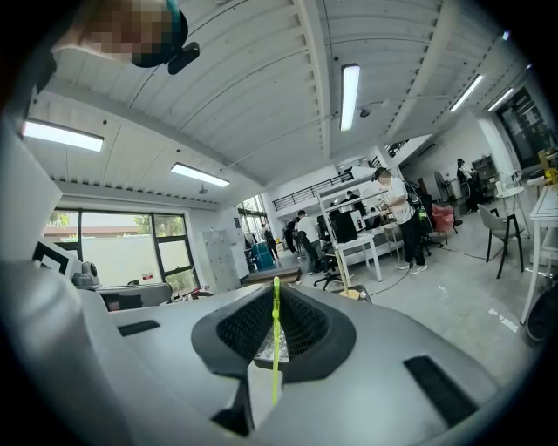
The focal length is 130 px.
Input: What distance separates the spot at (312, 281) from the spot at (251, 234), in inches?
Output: 135.8
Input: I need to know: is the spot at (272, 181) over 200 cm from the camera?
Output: yes
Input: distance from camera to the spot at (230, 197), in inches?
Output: 160.3
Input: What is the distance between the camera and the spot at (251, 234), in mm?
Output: 5427
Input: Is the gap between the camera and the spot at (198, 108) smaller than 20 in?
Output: no
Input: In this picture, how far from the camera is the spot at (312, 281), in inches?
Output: 103.4
